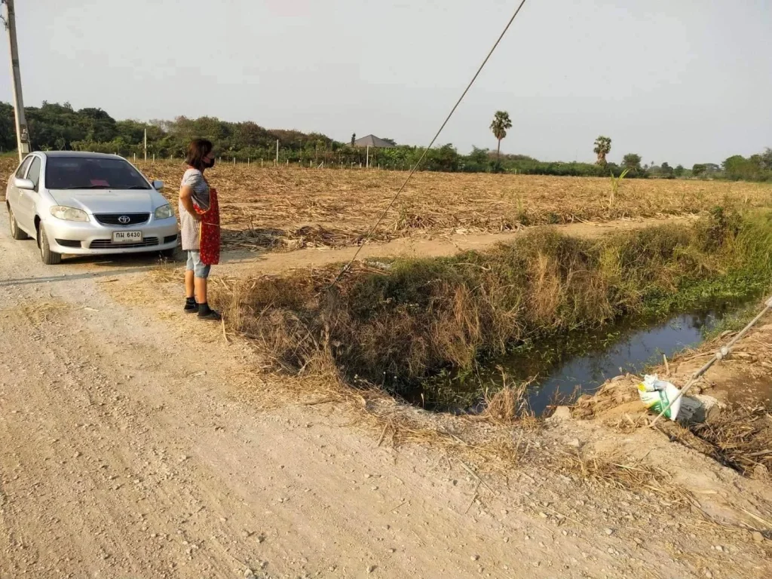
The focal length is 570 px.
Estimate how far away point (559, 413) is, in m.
4.926
